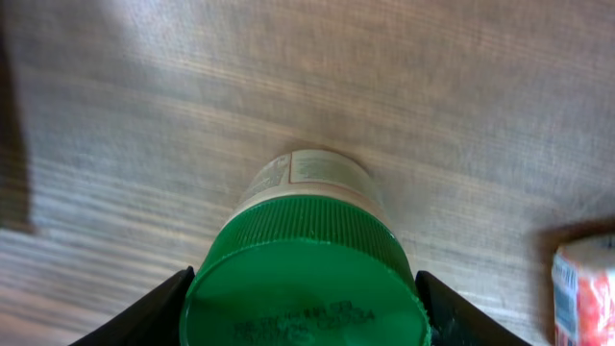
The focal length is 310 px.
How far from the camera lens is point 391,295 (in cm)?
7.3

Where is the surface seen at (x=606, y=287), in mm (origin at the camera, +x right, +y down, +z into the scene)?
(130, 50, 133)

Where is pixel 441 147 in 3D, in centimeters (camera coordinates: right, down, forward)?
(6.4, -1.2, 14.4)

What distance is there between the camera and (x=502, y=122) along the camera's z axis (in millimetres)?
139

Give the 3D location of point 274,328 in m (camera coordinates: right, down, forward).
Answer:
(-0.007, 0.038, 0.076)

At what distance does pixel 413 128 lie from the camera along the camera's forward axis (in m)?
0.14

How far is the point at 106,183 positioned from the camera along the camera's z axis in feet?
0.54

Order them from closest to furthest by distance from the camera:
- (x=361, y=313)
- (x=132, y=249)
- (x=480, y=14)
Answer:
(x=361, y=313)
(x=480, y=14)
(x=132, y=249)

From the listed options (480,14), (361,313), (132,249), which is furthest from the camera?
(132,249)

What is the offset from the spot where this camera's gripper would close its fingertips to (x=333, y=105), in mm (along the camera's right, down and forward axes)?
(14, -65, 47)

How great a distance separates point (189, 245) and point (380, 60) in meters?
0.14

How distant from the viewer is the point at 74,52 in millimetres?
143

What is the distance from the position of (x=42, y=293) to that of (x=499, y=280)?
269mm

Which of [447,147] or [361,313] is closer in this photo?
[361,313]

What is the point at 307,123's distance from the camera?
145 mm

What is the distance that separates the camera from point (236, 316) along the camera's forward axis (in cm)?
7.6

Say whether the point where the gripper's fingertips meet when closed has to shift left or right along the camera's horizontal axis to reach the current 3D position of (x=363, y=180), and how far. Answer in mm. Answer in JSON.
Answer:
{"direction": "right", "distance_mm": 26}

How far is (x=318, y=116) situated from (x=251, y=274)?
8.9cm

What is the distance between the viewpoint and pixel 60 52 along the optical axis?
0.14 metres

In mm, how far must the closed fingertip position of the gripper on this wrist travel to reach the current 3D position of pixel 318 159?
55

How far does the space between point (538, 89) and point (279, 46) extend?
114mm

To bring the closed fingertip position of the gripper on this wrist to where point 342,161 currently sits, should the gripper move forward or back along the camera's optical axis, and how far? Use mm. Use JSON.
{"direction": "forward", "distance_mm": 45}

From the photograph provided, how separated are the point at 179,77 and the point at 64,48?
0.179ft

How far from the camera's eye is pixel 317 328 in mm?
76

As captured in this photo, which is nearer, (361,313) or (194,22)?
(361,313)

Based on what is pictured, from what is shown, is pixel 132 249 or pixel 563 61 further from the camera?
pixel 132 249

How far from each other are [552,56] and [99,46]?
19.8 centimetres
